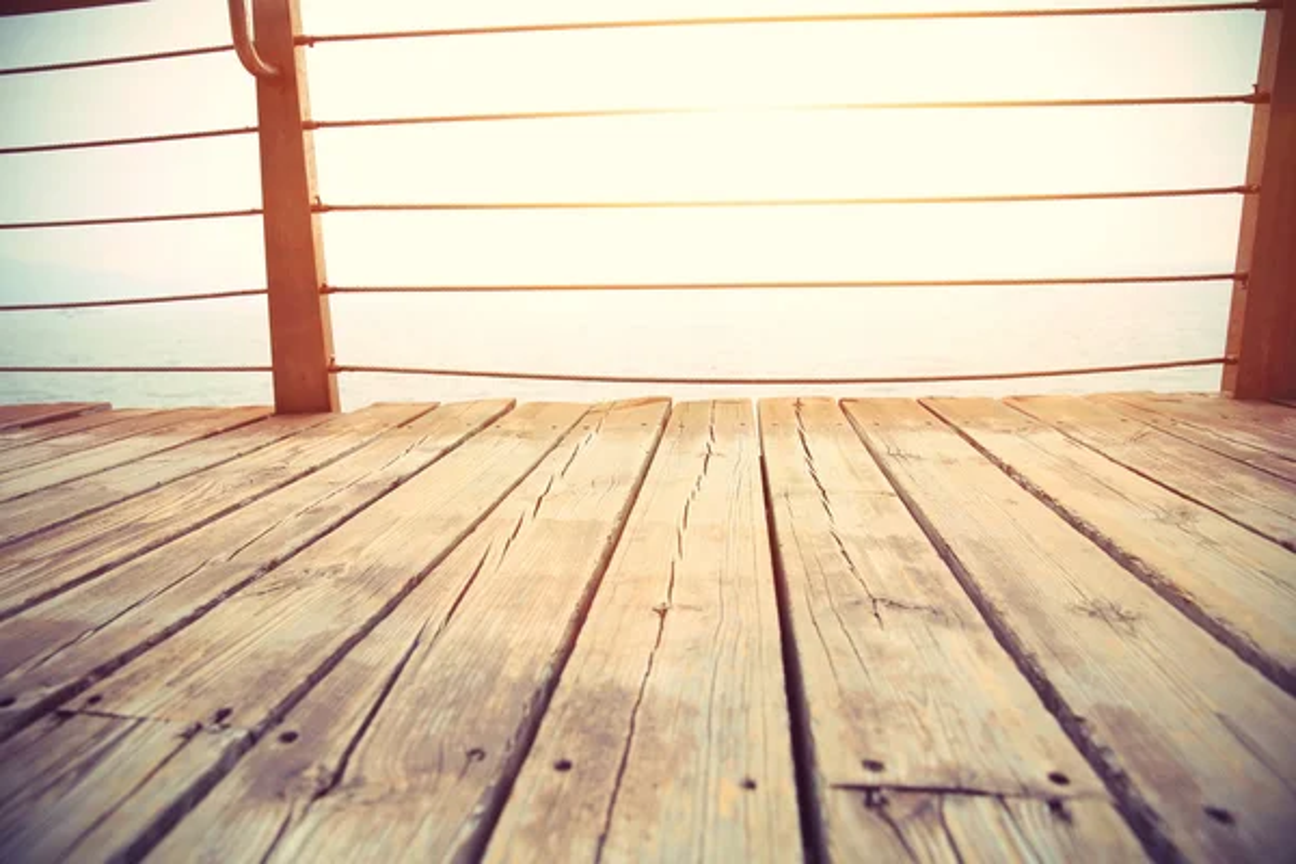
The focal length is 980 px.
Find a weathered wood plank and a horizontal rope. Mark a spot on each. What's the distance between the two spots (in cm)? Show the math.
Weathered wood plank: pixel (912, 677), depth: about 61.9 cm
Horizontal rope: pixel (770, 111), depth: about 150.7 cm
Gap in the image plane: about 65.1 cm
Depth gap = 150.7 - 61.9 = 88.8 cm
Total distance = sqrt(gap in the image plane^2 + depth gap^2) = sqrt(65.1^2 + 88.8^2) = 110.1 cm
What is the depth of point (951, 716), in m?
0.574
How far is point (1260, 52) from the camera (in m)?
1.454
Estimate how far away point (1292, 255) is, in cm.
147.4
